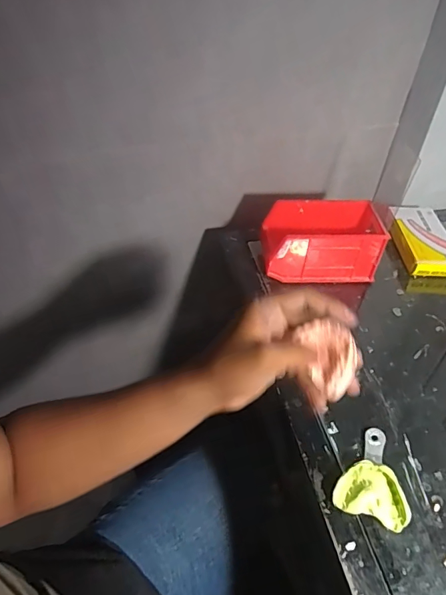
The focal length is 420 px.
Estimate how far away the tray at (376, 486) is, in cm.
43.6
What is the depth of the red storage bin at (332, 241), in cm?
65.1
